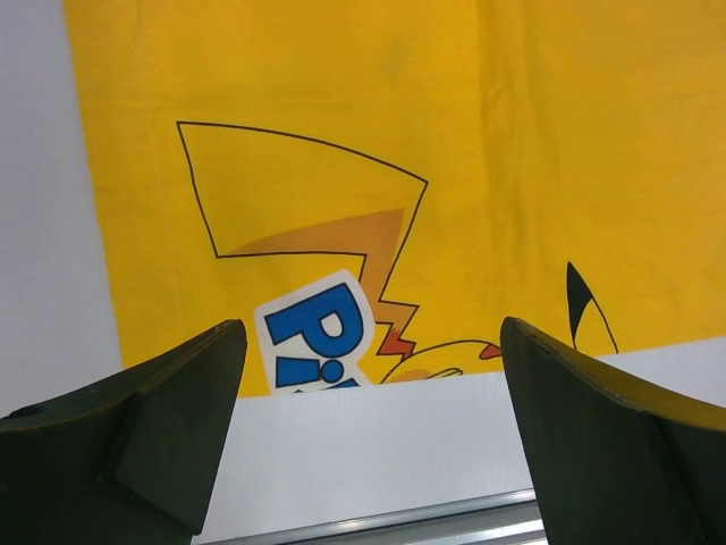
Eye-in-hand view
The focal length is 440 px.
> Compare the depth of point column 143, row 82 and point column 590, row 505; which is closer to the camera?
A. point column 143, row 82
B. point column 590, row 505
B. point column 590, row 505
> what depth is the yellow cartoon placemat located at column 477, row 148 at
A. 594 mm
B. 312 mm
B. 312 mm
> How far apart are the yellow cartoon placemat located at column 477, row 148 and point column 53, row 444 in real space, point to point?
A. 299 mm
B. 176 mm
A. 299 mm
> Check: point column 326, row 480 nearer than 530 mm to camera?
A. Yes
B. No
A. Yes
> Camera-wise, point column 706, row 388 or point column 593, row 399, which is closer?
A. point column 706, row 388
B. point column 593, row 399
B. point column 593, row 399
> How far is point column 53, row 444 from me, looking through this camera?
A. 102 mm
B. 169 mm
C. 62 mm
C. 62 mm
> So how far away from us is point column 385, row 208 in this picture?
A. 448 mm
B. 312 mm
B. 312 mm
